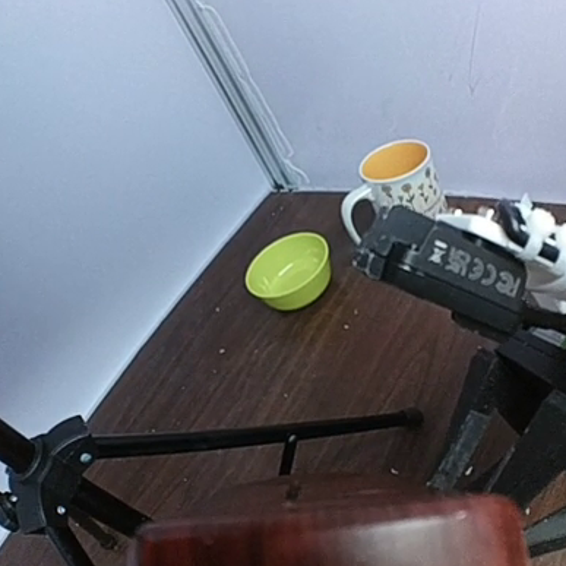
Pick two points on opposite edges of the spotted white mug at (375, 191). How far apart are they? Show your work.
Physical size ≈ 11.4 cm
Opposite edges: (343, 203), (435, 171)
Size in the image = sqrt((435 - 343)^2 + (203 - 171)^2) = 97 px
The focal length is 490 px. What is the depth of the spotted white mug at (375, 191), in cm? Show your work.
Distance = focal length * physical size / size in the image = 490 * 11.4 / 97 = 57.6 cm
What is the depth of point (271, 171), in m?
0.897
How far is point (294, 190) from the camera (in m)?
0.848
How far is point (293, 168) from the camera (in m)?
0.902
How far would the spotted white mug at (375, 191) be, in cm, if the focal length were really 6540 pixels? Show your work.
Distance = focal length * physical size / size in the image = 6540 * 11.4 / 97 = 768.6 cm
